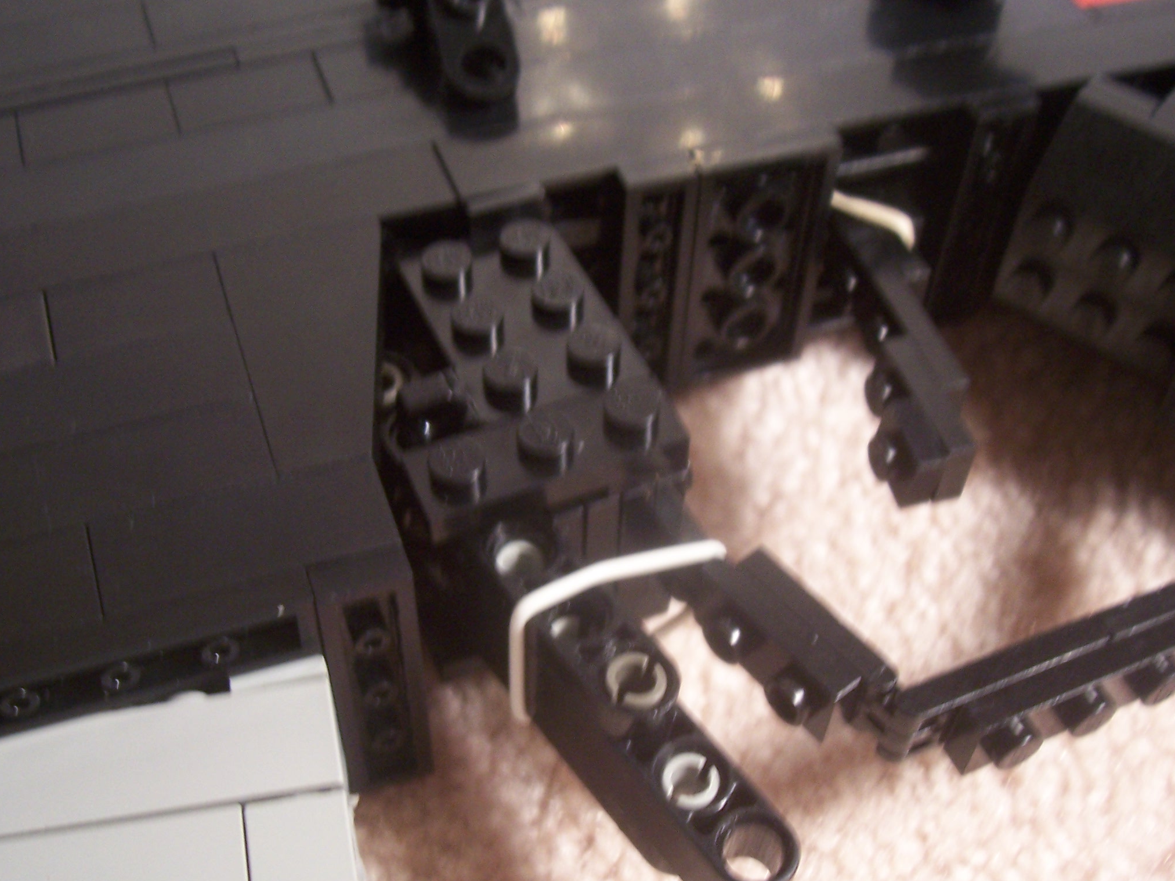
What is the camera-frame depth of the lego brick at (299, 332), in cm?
13.6
